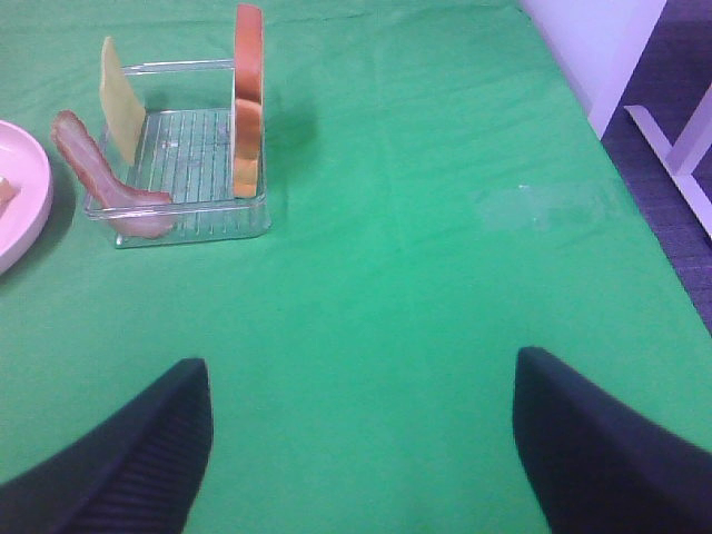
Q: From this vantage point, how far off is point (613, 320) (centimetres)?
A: 40.3 centimetres
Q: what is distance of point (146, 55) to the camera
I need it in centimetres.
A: 60.5 centimetres
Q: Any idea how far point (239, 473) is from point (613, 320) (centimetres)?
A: 27.6 centimetres
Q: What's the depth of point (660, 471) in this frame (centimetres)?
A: 7.3 centimetres
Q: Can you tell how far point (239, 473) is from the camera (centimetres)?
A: 33.3 centimetres
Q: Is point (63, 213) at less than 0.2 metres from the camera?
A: no
